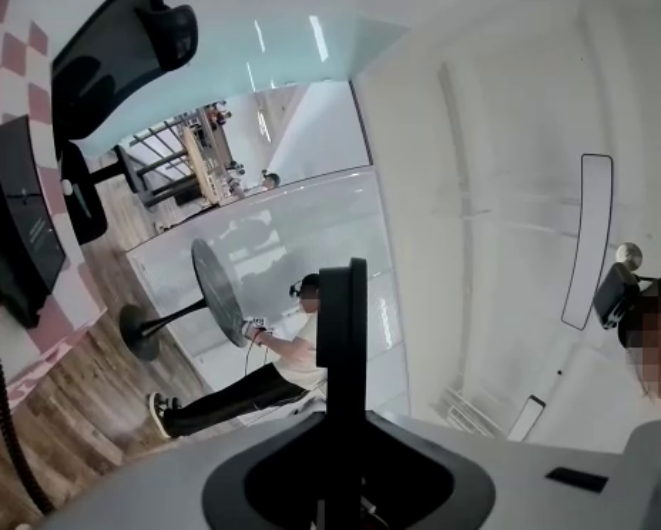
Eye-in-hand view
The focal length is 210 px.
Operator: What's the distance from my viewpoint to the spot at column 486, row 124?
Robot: 5.8 ft
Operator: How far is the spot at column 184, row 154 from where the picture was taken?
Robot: 7.2 ft
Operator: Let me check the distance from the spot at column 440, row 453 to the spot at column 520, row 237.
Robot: 8.5 ft
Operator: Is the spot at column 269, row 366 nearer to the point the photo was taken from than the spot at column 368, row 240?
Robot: Yes
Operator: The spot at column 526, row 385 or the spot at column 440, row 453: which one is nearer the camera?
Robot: The spot at column 440, row 453
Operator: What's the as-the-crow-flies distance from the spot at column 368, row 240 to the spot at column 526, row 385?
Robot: 9.0 ft
